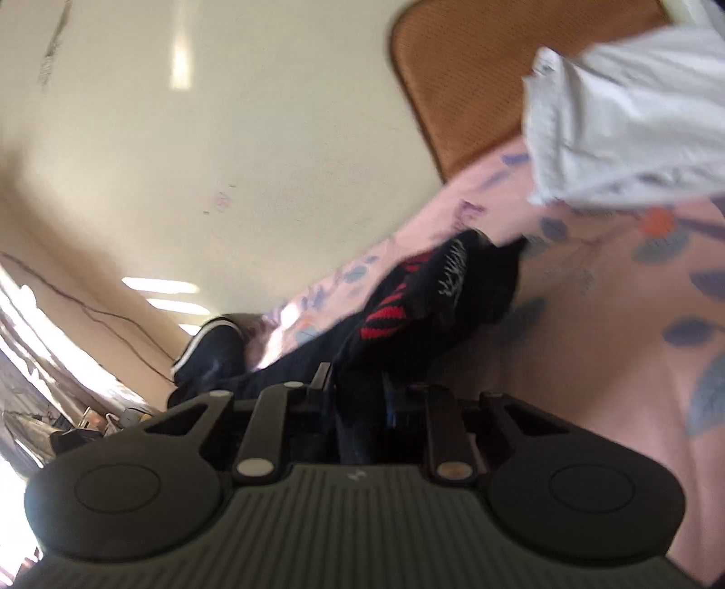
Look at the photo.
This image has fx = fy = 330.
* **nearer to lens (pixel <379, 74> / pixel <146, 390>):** pixel <379, 74>
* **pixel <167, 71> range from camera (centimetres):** 36
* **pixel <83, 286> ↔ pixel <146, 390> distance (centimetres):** 35
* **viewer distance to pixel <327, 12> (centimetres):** 29
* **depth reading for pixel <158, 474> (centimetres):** 5
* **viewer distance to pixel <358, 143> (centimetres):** 41
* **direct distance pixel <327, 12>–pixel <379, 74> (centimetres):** 10
